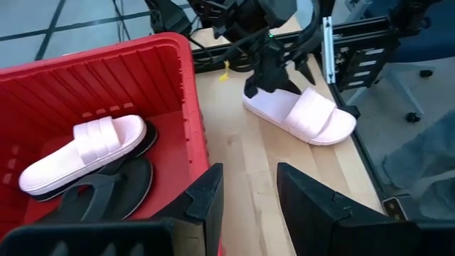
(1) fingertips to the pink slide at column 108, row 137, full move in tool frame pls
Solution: left: 24.3 cm, then down: 10.7 cm, then forward: 31.0 cm
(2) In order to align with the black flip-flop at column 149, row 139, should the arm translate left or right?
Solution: left
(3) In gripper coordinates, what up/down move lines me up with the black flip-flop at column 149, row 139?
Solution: down: 13.7 cm
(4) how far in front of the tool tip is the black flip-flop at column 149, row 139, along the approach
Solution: ~37.2 cm
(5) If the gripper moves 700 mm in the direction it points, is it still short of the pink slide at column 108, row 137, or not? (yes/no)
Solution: no
